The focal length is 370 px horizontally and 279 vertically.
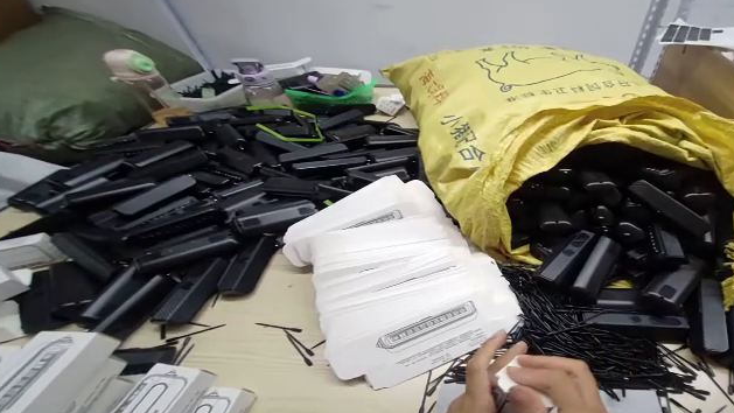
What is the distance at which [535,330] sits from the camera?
391 mm

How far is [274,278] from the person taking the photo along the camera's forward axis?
590 millimetres

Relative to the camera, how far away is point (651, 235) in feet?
1.310

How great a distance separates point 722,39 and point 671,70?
149mm

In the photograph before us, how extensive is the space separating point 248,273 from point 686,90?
0.945 meters

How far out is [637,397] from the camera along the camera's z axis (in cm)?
29.5

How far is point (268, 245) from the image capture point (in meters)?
0.626

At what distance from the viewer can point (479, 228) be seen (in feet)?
1.512

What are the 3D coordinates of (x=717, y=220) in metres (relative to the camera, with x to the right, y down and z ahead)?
(0.466, 0.022, 0.382)

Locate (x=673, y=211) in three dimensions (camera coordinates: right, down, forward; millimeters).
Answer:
(387, 5, 382)

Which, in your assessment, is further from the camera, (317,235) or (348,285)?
(317,235)

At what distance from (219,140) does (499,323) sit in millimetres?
766

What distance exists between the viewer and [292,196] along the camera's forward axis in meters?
0.720

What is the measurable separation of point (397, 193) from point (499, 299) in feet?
0.850

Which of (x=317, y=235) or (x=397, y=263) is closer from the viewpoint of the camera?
(x=397, y=263)

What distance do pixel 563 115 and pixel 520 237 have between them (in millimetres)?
237

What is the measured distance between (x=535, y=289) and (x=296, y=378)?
12.24 inches

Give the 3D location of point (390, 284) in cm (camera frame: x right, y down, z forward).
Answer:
(2.9, 13.0, 46.8)

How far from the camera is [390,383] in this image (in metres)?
0.404

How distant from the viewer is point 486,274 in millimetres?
457
